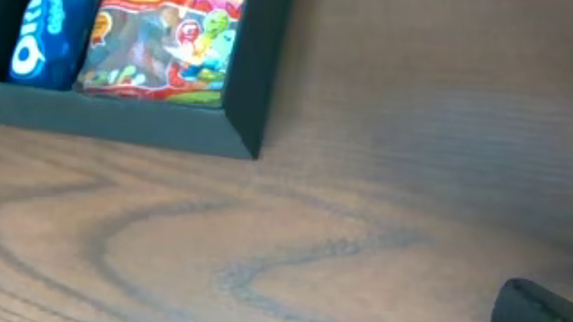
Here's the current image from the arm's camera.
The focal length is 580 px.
which nearer point [102, 29] or point [478, 294] = point [478, 294]
spatial distance point [552, 68] to point [172, 154] = 9.3 inches
dist point [95, 167] to point [102, 29] = 3.9 inches
depth of point [95, 167] = 15.2 inches
estimated 3D distance, point [283, 186] to point [478, 294] = 4.7 inches
depth to point [172, 154] = 15.0 inches
camera-to-point [552, 68] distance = 14.2 inches
